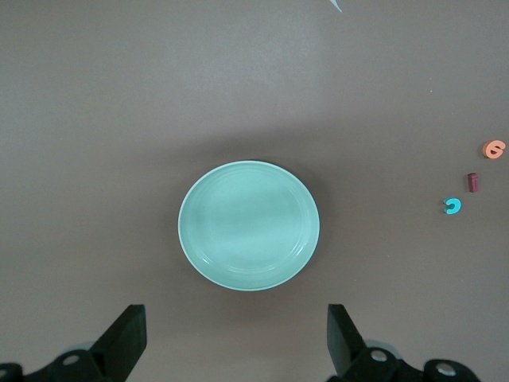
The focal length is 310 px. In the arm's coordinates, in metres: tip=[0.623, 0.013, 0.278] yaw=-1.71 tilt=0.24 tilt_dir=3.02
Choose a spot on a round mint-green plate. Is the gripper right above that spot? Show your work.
Round mint-green plate: pixel (250, 222)
Where the gripper would land: (247, 174)
Gap right in the picture: about 0.001 m
Gap up in the picture: about -0.072 m
Picture right, in the arm's axes = (cos(yaw), sin(yaw)) = (cos(-1.71), sin(-1.71)) = (-0.139, -0.990)
Picture up, in the arm's axes = (-sin(yaw), cos(yaw)) = (0.990, -0.139)
Move = gap right * picture right + gap up * picture up = 0.001 * (-0.139, -0.990) + (-0.072) * (0.990, -0.139) = (-0.071, 0.009) m
Goal = tip + move = (0.623, 0.013) + (-0.071, 0.009) = (0.552, 0.022) m
Distance to move = sqrt((-0.071)^2 + 0.009^2) = 0.072 m
Lined up (within 0.02 m)? 0.072 >= 0.02, so no
